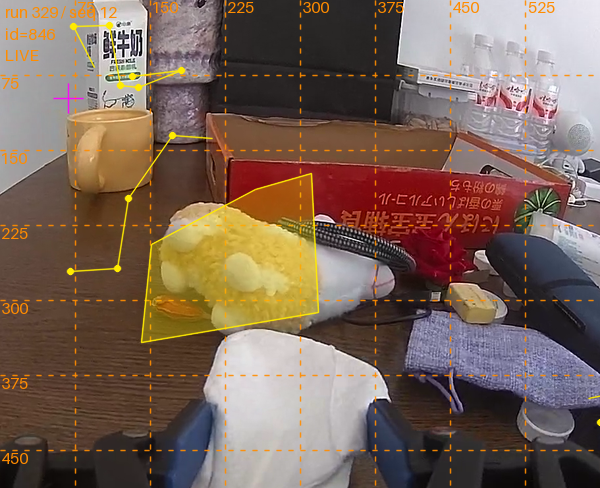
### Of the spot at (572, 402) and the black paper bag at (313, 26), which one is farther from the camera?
The black paper bag at (313, 26).

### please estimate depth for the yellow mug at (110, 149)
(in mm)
465 mm.

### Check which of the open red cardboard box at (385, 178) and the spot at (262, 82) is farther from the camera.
The spot at (262, 82).

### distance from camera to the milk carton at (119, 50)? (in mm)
604 mm.

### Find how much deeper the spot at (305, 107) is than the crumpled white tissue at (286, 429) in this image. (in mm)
572 mm.

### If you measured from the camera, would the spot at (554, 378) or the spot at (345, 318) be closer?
The spot at (554, 378).

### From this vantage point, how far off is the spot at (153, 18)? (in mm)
633 mm.

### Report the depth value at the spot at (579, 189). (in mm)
696 mm.

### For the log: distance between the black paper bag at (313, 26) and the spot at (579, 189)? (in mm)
480 mm.

